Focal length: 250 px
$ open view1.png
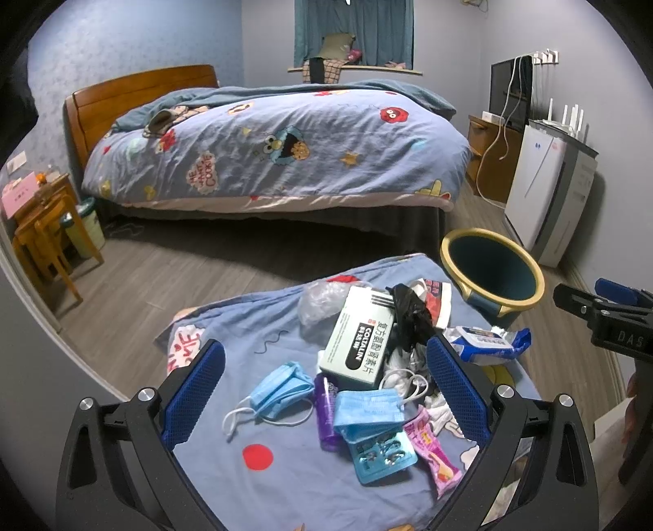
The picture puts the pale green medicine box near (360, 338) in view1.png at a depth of 30.5 cm.
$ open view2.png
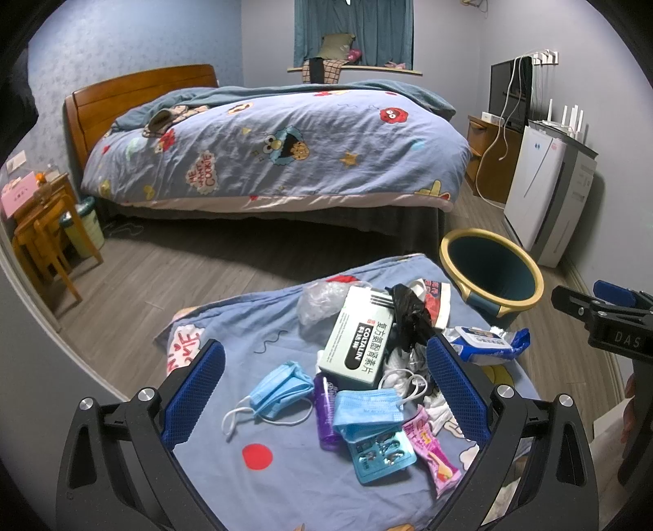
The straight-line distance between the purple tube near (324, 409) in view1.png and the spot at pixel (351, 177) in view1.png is 53.0 cm.
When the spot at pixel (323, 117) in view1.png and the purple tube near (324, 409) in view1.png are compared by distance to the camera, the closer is the purple tube near (324, 409) in view1.png.
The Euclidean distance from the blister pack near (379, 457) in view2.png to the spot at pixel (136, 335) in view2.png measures 77.0 cm.
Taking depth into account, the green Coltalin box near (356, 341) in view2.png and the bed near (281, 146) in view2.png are 59.9 cm apart.
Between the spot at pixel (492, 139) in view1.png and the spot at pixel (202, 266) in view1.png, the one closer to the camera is the spot at pixel (202, 266) in view1.png.
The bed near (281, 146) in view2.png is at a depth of 66.2 cm.
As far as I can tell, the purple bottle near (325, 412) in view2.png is 25.8 cm from the camera.
